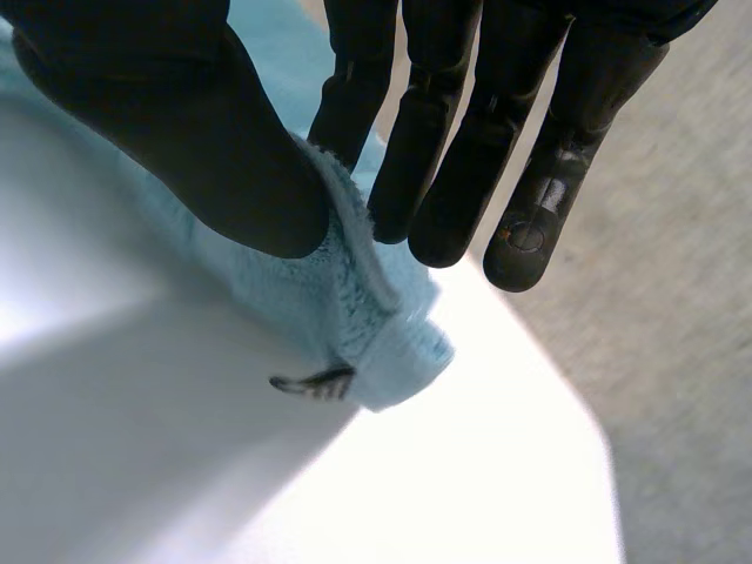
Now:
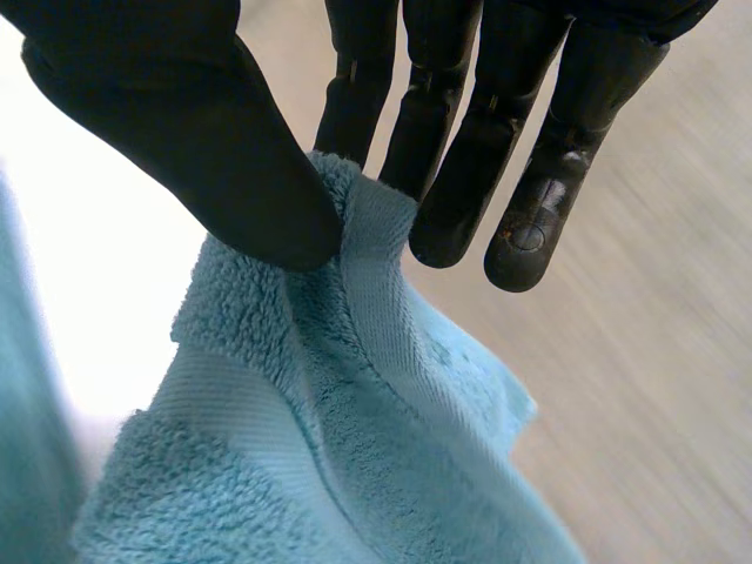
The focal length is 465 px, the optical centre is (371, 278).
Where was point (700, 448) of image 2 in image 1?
[676, 131]
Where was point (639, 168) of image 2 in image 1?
out of view
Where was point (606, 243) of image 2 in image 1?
out of view
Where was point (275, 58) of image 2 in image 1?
out of view
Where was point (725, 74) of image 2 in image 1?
out of view
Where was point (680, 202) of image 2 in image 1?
out of view
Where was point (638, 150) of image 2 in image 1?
out of view
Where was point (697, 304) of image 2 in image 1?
out of view
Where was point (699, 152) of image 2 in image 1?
out of view
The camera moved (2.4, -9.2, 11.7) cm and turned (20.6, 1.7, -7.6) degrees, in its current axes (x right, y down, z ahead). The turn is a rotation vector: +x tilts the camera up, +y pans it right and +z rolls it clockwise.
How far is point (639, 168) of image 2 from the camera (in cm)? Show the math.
In image 1: out of view, so can't triangulate
Estimated depth ≈ 51.2 cm
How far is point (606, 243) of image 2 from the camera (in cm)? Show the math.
In image 1: out of view, so can't triangulate
Estimated depth ≈ 51.3 cm
